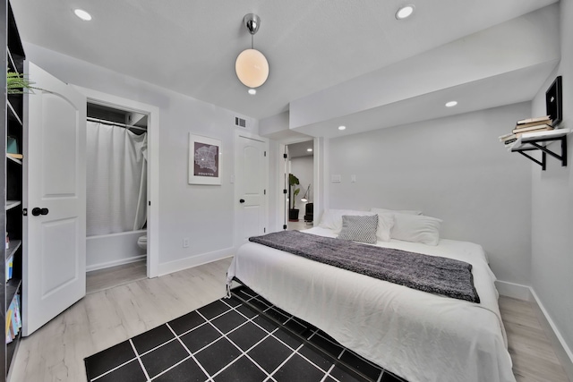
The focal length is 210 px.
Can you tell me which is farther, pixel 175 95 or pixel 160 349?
pixel 175 95

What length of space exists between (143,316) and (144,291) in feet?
1.76

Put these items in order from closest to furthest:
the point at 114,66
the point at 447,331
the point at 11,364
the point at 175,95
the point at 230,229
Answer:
the point at 447,331
the point at 11,364
the point at 114,66
the point at 175,95
the point at 230,229

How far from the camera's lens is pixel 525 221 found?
2150 millimetres

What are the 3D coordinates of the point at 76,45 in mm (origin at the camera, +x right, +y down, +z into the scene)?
(-1960, -1362, 1947)

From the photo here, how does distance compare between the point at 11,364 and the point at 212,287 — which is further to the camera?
the point at 212,287

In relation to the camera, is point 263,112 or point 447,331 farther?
point 263,112

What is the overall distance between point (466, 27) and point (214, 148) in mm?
3139

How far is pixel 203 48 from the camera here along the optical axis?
1.97 meters

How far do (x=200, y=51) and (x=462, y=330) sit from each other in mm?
2802

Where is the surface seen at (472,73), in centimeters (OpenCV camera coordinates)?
(158, -100, 178)

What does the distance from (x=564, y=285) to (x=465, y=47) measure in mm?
1928

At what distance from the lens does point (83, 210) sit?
85.8 inches

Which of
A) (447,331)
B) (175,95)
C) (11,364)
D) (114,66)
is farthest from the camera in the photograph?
(175,95)

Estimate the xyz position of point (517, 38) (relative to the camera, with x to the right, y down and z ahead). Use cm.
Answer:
(179, -118, 161)

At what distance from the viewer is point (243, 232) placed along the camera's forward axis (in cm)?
385

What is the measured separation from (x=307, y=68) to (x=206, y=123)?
1789 millimetres

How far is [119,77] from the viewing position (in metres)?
2.44

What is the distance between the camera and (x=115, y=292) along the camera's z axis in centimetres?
230

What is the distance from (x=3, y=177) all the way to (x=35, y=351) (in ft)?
4.52

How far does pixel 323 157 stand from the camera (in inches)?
144

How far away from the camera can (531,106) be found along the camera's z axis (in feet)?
6.95

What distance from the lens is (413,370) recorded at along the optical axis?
1.09 metres
